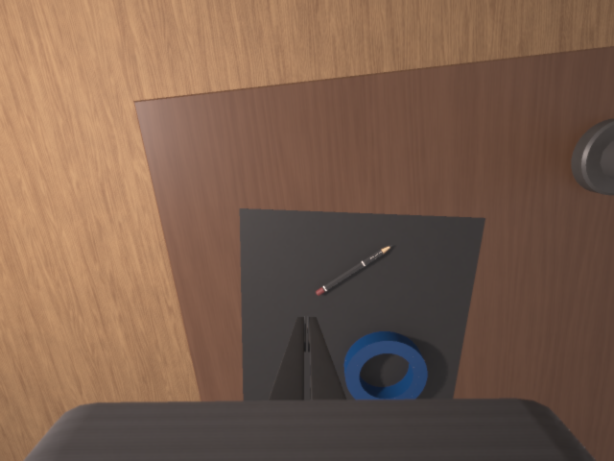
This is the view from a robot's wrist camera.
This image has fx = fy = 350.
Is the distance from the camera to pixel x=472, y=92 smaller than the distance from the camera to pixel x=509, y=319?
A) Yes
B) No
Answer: A
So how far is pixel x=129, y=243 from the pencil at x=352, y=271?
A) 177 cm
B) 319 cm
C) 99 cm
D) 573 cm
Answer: C
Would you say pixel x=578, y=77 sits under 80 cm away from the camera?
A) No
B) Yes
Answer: B
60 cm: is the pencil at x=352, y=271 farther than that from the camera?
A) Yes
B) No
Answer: B
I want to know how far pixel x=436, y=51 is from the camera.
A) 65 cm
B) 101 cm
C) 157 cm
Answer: B
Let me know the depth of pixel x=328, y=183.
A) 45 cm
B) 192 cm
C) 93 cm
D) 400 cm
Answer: A
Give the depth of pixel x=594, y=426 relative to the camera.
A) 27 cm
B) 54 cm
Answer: B
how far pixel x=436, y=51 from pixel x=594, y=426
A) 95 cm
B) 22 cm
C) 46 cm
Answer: A
